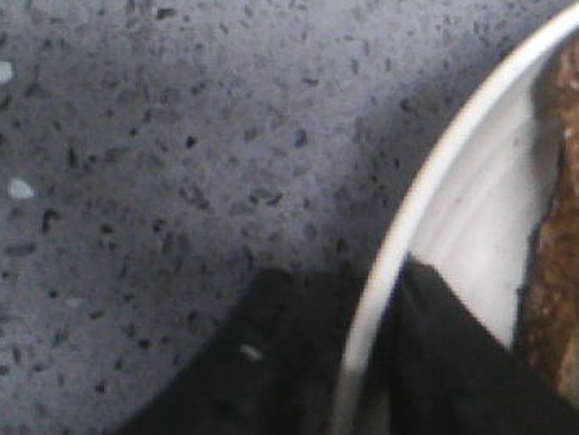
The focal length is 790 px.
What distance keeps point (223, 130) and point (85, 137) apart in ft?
0.069

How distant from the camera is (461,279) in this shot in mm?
131

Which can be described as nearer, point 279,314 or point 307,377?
point 279,314

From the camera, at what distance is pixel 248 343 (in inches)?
3.63

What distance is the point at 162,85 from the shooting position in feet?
0.412

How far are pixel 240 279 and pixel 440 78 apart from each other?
0.051 meters

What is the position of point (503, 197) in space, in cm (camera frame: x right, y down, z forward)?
(3.6, -0.3, 13.2)

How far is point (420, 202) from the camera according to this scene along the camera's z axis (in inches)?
4.29

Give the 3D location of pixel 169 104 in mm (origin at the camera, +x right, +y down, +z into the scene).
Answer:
(-19, -18, 126)

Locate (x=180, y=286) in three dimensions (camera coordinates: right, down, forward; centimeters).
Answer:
(-1.6, 1.0, 12.4)

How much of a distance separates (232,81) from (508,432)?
0.248 feet

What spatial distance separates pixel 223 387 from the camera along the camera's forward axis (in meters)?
0.083

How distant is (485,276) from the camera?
132 mm

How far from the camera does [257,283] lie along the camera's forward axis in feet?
0.364

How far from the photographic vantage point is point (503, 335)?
133 millimetres

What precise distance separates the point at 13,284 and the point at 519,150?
81mm

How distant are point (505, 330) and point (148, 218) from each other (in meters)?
0.061

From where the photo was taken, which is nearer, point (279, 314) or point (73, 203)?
point (279, 314)

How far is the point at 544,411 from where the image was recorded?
0.077 metres

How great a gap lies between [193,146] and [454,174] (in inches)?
1.64
